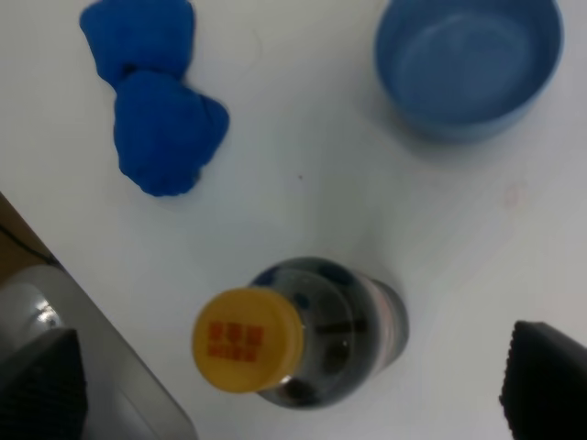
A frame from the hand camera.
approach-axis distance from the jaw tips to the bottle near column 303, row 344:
2 in.
